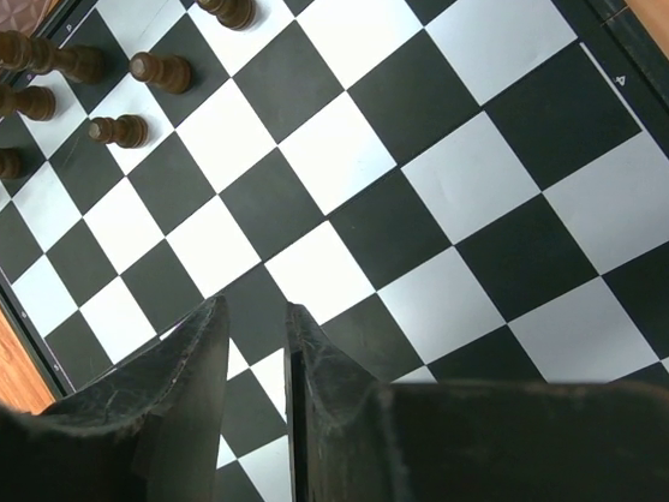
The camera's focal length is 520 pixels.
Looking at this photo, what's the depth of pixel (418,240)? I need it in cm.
About 20.5 centimeters.
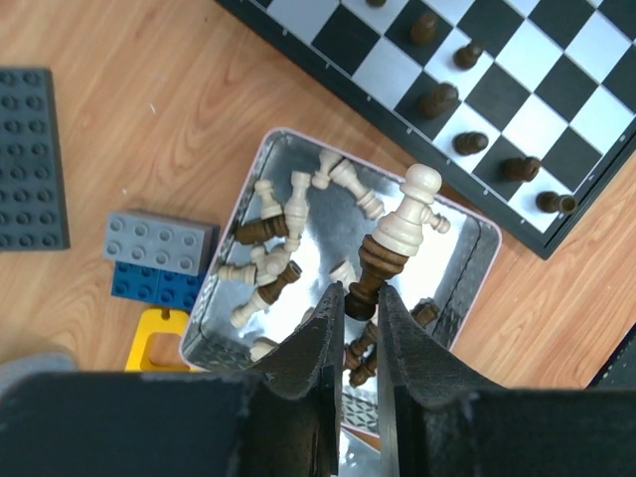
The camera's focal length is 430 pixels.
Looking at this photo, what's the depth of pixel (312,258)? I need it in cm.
About 33.1 centimeters.
